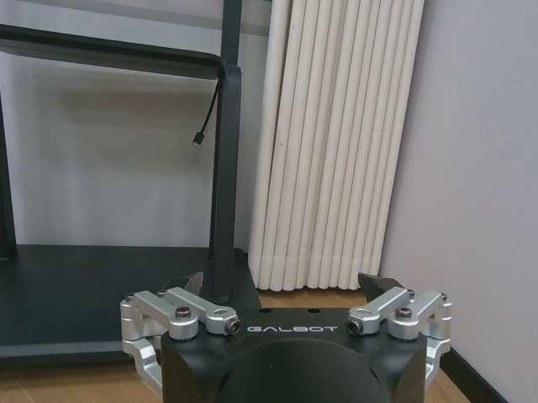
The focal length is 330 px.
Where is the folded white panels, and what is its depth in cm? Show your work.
Position in the image: (336, 143)
Edges: (262, 137), (398, 150)
Size in the image = √((398 − 262)² + (150 − 137)²) = 137 px
Physical size ≈ 36.3 cm
Distance = focal length × physical size / size in the image = 330 × 36.3 / 137 = 87.4 cm
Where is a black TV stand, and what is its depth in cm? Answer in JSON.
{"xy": [220, 151], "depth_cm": 68.0}
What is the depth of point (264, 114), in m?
0.80
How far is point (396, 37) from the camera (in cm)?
78.5
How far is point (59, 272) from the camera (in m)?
0.76
